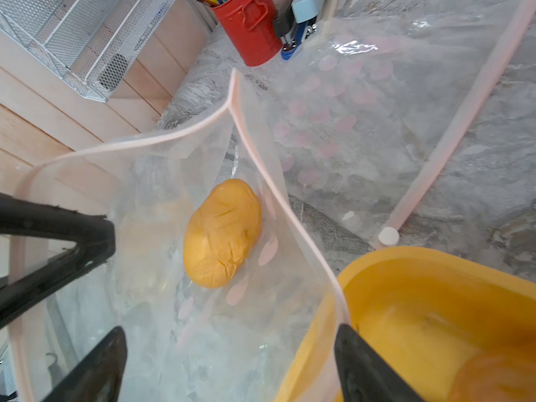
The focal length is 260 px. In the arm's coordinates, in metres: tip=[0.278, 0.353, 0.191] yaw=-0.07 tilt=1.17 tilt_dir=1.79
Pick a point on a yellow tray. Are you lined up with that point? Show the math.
Yellow tray: at (437, 308)
Where the gripper would land if lowered vertically: (354, 371)
Error right in the picture ≈ 0.069 m
Error up in the picture ≈ 0.033 m
Picture right, in the arm's axes = (cos(yaw), sin(yaw)) = (cos(-0.07), sin(-0.07)) = (0.998, -0.070)
Picture up, in the arm's axes = (-sin(yaw), cos(yaw)) = (0.070, 0.998)
Move = error right × picture right + error up × picture up = 0.069 × (0.998, -0.070) + 0.033 × (0.070, 0.998) = (0.071, 0.028) m
Target = tip + move = (0.278, 0.353) + (0.071, 0.028) = (0.349, 0.381) m
Length of the move = √(0.071² + 0.028²) = 0.076 m
Lined up (within 0.02 m)? 0.076 ≥ 0.02, so no
